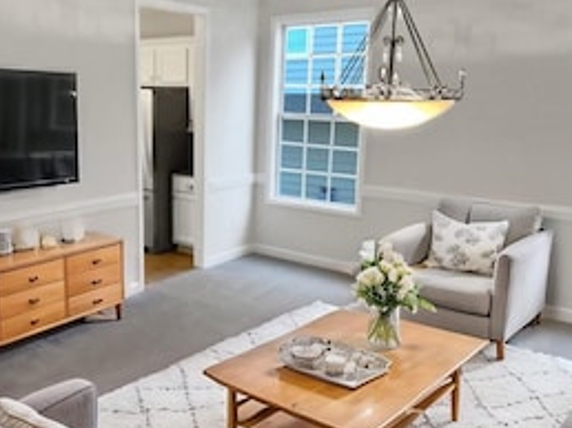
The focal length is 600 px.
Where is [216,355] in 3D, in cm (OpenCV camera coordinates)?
(-46, 88, 372)

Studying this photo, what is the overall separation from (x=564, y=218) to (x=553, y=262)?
0.34 metres

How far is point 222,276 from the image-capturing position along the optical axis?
540 centimetres

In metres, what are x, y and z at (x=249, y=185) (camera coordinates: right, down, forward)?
(-0.42, -0.30, 6.08)

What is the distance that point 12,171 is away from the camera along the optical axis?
369cm

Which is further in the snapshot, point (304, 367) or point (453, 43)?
point (453, 43)

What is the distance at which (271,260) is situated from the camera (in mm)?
5986

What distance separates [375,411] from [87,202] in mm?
2740

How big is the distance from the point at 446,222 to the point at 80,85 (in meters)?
2.80

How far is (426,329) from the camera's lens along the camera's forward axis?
10.9 ft

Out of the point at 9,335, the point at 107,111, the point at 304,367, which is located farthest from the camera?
the point at 107,111

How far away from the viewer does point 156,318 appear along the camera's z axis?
431 centimetres

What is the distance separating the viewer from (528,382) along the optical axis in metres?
3.64

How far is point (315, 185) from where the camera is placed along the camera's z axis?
5.94 m

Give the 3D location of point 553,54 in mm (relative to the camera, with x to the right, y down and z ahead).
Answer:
(1839, -1136, 4553)

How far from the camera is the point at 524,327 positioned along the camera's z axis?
4.51m

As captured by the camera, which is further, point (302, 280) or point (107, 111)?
point (302, 280)

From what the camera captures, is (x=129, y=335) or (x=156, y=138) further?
(x=156, y=138)

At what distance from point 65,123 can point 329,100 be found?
2.07 meters

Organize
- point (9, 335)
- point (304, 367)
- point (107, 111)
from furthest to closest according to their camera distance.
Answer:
point (107, 111), point (9, 335), point (304, 367)

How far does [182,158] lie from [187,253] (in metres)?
0.98

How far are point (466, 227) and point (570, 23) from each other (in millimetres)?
1580

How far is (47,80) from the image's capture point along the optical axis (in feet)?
12.5
